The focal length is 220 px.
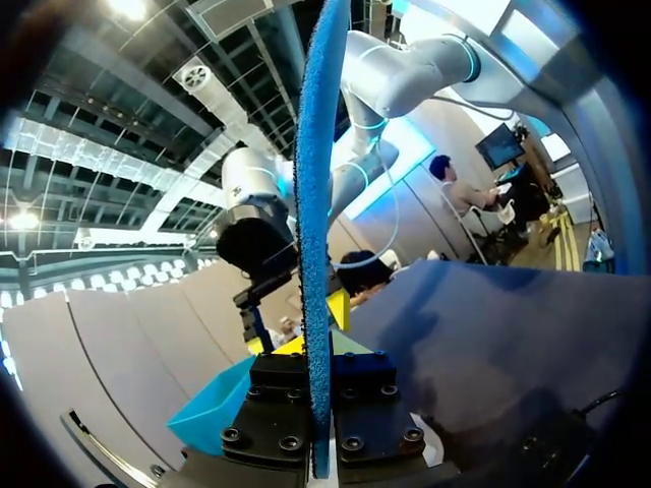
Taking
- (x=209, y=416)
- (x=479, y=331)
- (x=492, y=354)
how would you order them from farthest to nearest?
(x=209, y=416) > (x=479, y=331) > (x=492, y=354)

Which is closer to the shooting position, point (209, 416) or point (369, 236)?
point (209, 416)

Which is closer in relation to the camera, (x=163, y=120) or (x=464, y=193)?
(x=464, y=193)

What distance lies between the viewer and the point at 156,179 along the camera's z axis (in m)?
4.813

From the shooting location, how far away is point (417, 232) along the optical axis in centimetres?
200.7

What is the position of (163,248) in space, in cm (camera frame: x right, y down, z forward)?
(-604.8, -3.1, 649.5)

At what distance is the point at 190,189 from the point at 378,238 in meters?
6.286

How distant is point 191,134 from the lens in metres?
5.039

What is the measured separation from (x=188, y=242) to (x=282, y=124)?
5.699 m

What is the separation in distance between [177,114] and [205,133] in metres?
1.242

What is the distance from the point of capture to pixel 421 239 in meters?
2.004

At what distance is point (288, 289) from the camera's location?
8.178 feet

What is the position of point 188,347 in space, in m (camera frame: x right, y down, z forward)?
(-1.376, 0.999, 1.717)

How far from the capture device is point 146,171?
4384mm

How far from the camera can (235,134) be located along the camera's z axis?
529.0cm

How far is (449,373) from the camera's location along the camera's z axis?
0.246 metres

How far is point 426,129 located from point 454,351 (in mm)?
2354
